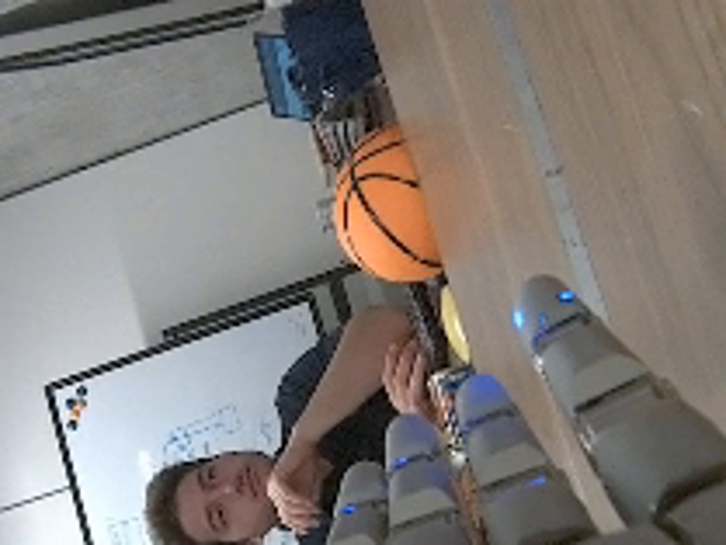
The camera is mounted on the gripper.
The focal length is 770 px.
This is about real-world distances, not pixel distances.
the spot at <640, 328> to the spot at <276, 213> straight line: 7 ft
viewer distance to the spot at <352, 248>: 2 ft
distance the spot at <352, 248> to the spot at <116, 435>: 5 ft
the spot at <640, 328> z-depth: 1 ft
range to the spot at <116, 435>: 6 ft
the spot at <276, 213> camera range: 8 ft
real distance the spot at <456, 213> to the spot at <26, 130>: 6 ft
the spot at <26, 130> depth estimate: 7 ft
